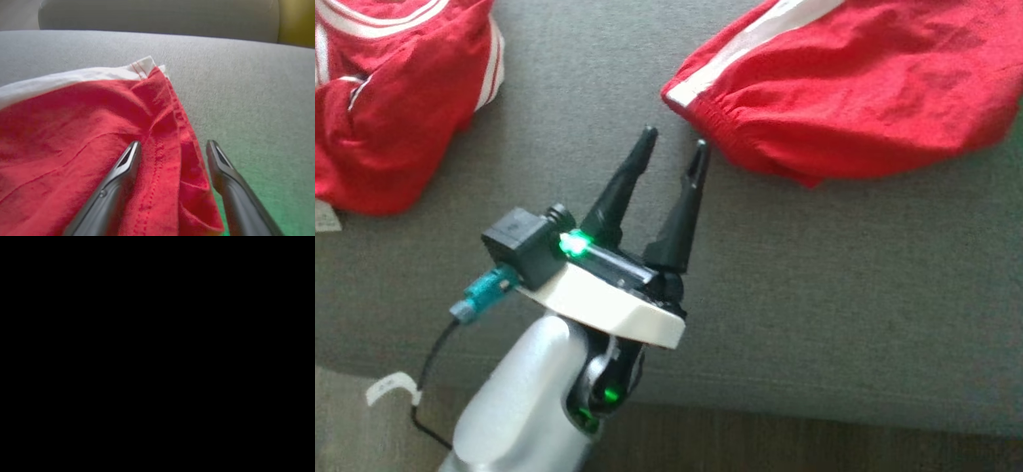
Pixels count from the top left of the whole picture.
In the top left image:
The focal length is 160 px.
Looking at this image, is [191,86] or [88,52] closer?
[191,86]

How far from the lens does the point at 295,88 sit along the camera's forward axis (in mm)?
124

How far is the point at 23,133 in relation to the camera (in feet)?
0.47

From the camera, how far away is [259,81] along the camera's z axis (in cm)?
13.4

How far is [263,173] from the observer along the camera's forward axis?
0.303 ft

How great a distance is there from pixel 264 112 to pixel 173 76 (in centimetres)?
8.4

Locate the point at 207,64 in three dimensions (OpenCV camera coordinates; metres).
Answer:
(0.049, -0.053, 0.159)

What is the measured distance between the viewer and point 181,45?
0.615ft

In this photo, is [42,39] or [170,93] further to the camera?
[42,39]

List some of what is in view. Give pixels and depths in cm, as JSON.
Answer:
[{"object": "garment", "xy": [58, 131], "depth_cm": 14.2}]

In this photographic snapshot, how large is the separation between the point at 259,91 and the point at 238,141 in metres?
0.05

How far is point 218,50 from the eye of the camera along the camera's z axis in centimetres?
17.0

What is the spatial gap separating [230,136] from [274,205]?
48 mm

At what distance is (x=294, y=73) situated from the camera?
13.4cm

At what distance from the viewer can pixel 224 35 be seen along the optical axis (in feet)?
1.07

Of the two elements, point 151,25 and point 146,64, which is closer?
point 146,64

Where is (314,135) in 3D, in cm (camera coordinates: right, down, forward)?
(10.6, 1.2, 9.9)

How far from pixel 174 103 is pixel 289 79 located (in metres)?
0.10
